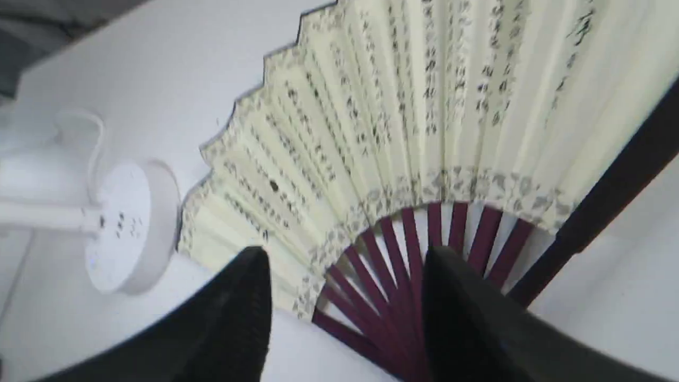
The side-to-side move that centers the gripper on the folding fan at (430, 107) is 5.8 cm right.
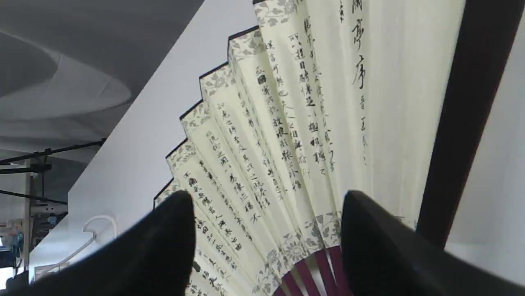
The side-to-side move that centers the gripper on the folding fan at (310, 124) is 3.4 cm right.
